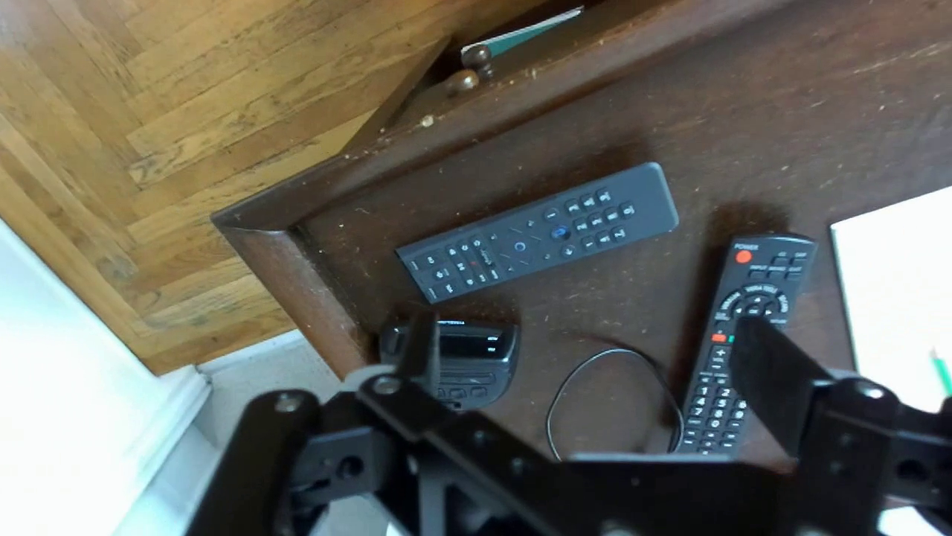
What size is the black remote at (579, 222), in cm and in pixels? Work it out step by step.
True span ≈ 17.0 cm
Edge pixels: (413, 277), (670, 193)
Span in pixels = √((670 − 413)² + (277 − 193)²) = 270 px
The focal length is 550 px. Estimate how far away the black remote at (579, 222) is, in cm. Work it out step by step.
Distance = focal length × true span ÷ span in pixels = 550 × 17.0 ÷ 270 = 34.6 cm
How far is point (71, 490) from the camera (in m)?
1.154
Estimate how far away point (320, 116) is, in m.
1.034
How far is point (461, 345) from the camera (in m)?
0.384
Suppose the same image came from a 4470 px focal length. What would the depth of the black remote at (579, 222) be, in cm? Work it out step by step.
Distance = focal length × true span ÷ span in pixels = 4470 × 17.0 ÷ 270 = 281.4 cm
